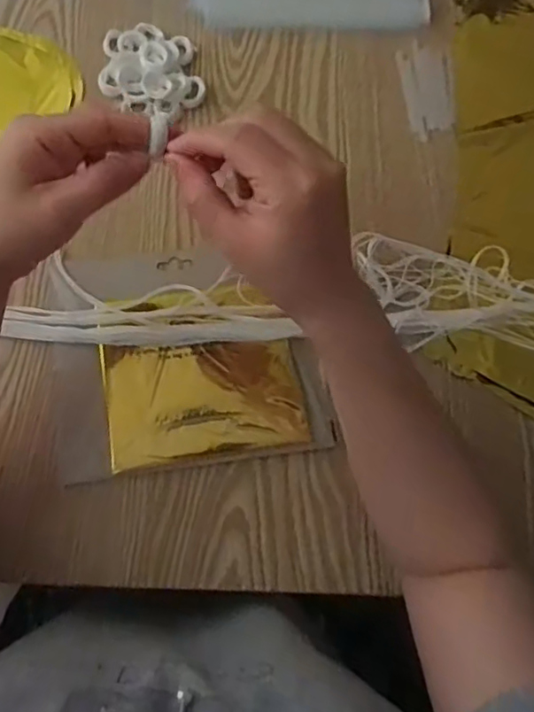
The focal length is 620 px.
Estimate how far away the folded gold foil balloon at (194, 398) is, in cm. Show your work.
Edge pixels: (106, 410), (305, 391)
True span ≈ 14.5 cm
Apparent span = √((305 − 106)² + (410 − 391)²) = 200 px
Distance from the camera = focal length × true span / apparent span = 620 × 14.5 / 200 = 45.0 cm
